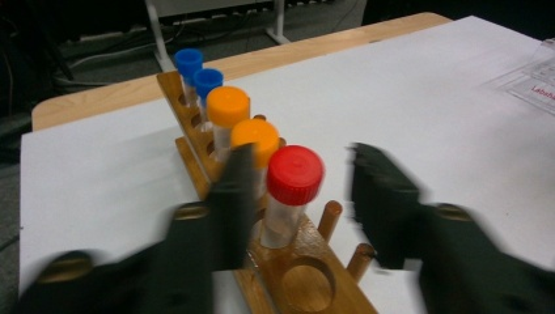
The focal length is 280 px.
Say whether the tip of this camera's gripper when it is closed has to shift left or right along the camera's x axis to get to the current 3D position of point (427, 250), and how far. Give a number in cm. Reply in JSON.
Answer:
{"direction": "right", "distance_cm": 2.3}

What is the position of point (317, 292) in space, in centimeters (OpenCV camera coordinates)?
(1.7, 5.6, 11.7)

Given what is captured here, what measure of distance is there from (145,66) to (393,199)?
5.884 feet

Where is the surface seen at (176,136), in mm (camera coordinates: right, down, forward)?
(-106, -22, 301)

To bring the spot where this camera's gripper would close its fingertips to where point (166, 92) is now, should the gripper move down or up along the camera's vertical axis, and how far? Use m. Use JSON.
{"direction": "up", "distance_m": 0.056}

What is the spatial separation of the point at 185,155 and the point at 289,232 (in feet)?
0.555

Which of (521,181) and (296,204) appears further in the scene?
(521,181)

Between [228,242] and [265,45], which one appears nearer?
[228,242]

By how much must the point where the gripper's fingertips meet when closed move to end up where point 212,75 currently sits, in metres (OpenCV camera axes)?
(-0.047, -0.054, 0.050)

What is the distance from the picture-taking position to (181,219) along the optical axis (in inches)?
2.68

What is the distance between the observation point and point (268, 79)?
390 mm

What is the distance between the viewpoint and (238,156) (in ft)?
0.291

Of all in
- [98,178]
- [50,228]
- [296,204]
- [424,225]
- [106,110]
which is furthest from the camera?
[106,110]

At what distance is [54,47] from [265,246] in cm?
151.0

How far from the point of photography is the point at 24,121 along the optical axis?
1223 millimetres

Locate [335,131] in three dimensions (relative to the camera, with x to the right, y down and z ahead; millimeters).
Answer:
(67, -29, 319)

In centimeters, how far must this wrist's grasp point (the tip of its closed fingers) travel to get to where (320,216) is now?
13.6

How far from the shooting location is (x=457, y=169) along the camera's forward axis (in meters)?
0.286

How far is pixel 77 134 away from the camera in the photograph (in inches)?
11.74

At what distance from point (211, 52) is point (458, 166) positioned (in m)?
1.672

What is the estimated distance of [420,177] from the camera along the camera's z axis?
10.86 inches

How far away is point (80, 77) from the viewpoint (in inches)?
58.57

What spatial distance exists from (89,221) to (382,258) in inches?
9.24

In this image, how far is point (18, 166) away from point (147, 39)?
1075mm

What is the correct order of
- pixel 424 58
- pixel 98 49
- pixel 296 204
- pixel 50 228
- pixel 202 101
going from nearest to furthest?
pixel 296 204
pixel 202 101
pixel 50 228
pixel 424 58
pixel 98 49

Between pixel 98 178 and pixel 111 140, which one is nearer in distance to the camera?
pixel 98 178

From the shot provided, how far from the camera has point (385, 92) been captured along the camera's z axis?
379 millimetres
